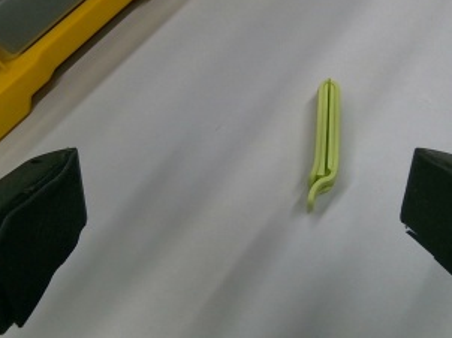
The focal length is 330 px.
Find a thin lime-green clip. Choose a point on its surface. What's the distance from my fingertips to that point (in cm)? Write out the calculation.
Where the fingertips would meet: at (250, 164), depth ≈ 11.2 cm
Thin lime-green clip: at (324, 174), depth ≈ 14.0 cm
Ahead = object depth - fingertip depth = 14.0 - 11.2 = 2.8 cm
Right of the fingertips ≈ 3.4 cm
Down from the fingertips ≈ 0.5 cm
Total distance = sqrt(ahead^2 + right^2 + down^2) = sqrt(2.8^2 + 3.4^2 + 0.5^2) = 4.4 cm
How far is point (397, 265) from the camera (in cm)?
12.8
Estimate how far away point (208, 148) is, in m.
0.172
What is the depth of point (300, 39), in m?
0.196
